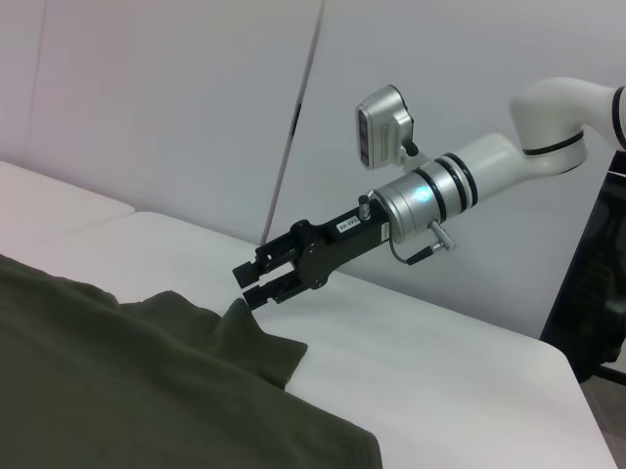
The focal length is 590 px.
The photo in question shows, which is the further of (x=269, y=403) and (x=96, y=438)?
(x=269, y=403)

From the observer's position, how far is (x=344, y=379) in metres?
0.521

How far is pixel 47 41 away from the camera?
861mm

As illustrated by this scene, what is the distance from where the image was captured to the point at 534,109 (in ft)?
1.819

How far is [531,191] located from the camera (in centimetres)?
76.8

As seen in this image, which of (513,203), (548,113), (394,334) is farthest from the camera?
(513,203)

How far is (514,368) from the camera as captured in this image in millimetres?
654

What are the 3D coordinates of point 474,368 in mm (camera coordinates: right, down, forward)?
(175, 136, 624)

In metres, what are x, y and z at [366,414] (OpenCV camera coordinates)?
(0.047, 0.140, 0.475)

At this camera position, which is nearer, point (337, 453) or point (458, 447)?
point (337, 453)

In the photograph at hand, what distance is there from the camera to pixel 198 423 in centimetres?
39.7

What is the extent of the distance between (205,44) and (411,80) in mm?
280

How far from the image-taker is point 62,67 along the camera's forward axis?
2.835 ft

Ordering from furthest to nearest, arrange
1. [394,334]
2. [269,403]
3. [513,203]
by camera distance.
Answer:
[513,203], [394,334], [269,403]

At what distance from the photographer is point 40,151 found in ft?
2.948

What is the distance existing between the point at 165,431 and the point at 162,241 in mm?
395

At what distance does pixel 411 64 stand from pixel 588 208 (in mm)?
287

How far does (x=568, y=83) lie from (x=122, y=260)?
47.8cm

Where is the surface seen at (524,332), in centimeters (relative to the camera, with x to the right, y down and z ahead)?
(29.2, 12.6, 80.4)

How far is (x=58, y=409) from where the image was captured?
0.373 meters

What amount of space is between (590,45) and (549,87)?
213 millimetres

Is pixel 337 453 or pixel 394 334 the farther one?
pixel 394 334

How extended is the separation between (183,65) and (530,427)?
620 millimetres
